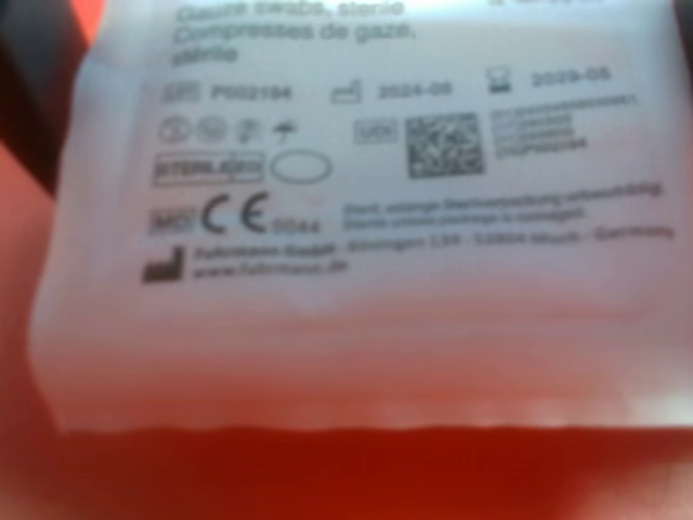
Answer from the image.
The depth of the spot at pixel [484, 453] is 85mm.
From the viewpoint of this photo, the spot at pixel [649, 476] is 84mm away.
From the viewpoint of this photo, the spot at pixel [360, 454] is 85mm away.
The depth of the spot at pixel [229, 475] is 85mm.
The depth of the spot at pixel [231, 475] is 85mm.
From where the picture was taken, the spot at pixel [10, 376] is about 92mm away.
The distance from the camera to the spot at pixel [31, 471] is 86mm.
